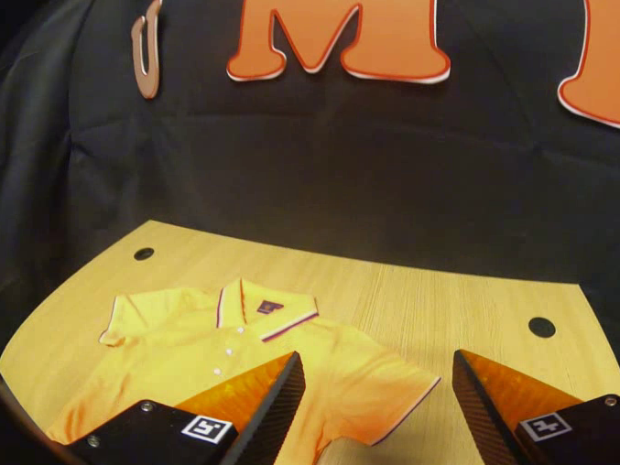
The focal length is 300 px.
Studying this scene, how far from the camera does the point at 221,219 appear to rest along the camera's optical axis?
64.2cm

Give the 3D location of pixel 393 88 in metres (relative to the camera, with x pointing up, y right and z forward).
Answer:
(0.218, 0.101, 0.337)

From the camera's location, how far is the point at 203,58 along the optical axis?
410 millimetres

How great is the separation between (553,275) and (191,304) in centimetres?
64.6

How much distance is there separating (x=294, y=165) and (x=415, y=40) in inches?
11.41

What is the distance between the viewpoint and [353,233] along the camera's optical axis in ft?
1.725

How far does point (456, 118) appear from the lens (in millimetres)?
329

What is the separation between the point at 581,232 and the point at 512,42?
0.363 m

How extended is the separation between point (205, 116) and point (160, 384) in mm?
492

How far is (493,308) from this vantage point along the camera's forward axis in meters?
0.387

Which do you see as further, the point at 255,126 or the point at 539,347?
the point at 255,126

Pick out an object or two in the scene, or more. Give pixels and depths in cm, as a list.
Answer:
- yellow polo shirt [198, 350]: 34.8 cm
- black cloth wall [381, 176]: 43.2 cm
- wooden table [427, 304]: 42.0 cm

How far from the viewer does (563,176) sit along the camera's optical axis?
0.993 ft

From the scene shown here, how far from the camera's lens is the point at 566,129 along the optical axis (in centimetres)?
26.1

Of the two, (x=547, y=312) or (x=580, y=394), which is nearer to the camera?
(x=580, y=394)

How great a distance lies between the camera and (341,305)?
1.444 feet

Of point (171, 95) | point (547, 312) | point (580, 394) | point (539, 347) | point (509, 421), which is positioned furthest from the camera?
point (171, 95)

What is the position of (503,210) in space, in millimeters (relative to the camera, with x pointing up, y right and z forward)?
(40, 293, 381)
